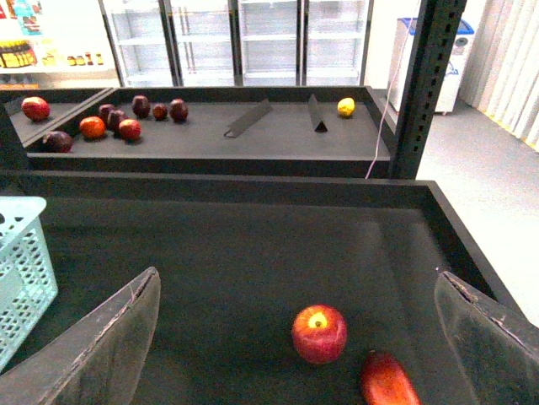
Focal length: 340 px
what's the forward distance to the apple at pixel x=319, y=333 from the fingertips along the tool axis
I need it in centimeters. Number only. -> 25.0
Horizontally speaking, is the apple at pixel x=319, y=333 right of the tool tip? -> yes
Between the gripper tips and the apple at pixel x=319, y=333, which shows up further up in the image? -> the gripper tips
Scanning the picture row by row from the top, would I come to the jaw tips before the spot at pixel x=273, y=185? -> no
